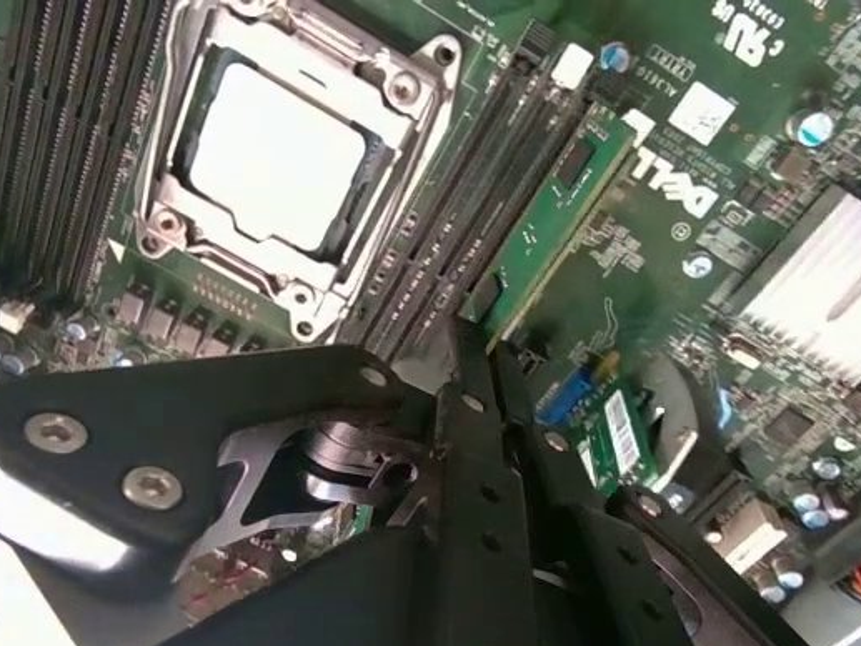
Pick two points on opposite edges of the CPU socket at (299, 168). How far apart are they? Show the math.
Physical span ~ 7.7 cm
Edge pixels: (155, 132), (410, 196)
Span in the image = sqrt((410 - 155)**2 + (196 - 132)**2) = 263 px
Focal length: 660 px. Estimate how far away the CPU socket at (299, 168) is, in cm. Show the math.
Distance = focal length * physical span / span in the image = 660 * 7.7 / 263 = 19.3 cm
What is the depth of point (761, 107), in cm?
17.2
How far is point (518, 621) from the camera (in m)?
0.07
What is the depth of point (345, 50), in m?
0.17
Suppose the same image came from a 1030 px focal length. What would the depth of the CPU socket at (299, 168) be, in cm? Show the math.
Distance = focal length * physical span / span in the image = 1030 * 7.7 / 263 = 30.2 cm
